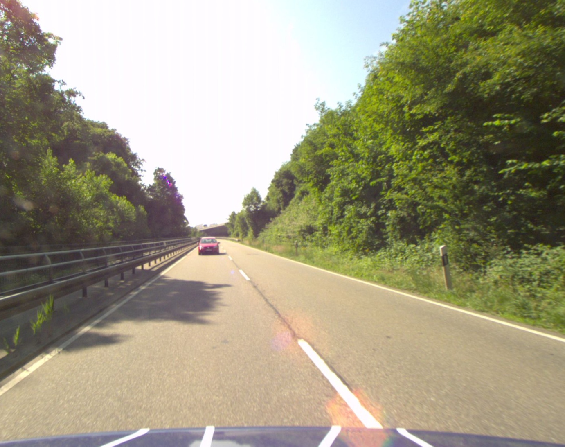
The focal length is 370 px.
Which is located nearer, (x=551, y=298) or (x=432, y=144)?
(x=551, y=298)

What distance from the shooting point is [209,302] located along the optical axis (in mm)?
9257

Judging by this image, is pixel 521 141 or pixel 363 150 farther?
pixel 363 150

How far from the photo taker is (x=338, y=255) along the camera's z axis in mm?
18391

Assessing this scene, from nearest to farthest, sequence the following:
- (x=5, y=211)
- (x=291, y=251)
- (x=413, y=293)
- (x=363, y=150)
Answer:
(x=413, y=293) → (x=363, y=150) → (x=5, y=211) → (x=291, y=251)

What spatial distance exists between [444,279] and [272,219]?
134ft

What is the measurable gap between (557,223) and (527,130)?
227 centimetres

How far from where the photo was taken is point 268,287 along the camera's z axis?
11.8 meters

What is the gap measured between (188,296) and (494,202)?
8075mm

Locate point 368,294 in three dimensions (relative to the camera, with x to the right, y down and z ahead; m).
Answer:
(2.17, 1.91, 10.55)

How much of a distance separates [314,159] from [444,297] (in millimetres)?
14355

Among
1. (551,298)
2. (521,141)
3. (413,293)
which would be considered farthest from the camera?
(413,293)

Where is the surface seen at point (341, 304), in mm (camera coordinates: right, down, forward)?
(1260, 1885, 8935)

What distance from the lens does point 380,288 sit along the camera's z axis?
37.6ft

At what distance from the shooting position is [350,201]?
61.4 feet

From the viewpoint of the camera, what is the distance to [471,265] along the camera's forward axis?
35.4 ft

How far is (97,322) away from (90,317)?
0.86ft

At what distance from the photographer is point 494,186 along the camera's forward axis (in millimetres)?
10362

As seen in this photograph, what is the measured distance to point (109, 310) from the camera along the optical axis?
7907 mm

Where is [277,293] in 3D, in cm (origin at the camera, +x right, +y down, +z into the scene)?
(-21, 200, 1070)

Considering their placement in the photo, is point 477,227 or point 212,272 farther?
point 212,272

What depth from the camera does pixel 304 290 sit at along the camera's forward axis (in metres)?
11.3

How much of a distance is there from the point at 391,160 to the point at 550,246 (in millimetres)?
6575
